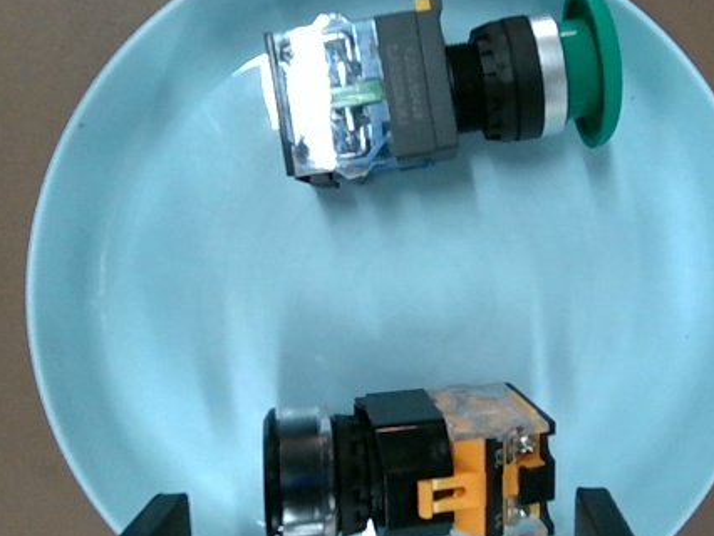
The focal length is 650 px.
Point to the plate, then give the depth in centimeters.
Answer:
(223,319), 18.0 centimeters

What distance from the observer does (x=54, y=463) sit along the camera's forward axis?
0.19 metres

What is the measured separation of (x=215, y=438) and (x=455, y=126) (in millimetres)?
106

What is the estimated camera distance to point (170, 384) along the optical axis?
18.2cm

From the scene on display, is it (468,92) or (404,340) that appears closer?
(468,92)

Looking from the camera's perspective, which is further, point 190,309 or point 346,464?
point 190,309

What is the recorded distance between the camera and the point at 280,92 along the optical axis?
147 mm

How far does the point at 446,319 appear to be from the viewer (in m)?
0.18

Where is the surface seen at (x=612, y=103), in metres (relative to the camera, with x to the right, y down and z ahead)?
(0.059, -0.038, 0.144)

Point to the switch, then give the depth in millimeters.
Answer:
[408, 476], 147 millimeters

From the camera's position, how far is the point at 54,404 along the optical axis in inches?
6.51

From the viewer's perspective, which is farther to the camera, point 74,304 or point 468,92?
point 74,304

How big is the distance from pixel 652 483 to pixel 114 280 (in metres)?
0.16

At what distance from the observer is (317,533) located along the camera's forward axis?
147 millimetres

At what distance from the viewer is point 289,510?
146 mm

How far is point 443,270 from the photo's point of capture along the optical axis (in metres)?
0.18

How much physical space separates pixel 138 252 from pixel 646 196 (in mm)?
137

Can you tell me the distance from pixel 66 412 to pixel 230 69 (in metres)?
0.10

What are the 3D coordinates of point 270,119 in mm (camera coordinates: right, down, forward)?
(-22, -39, 174)
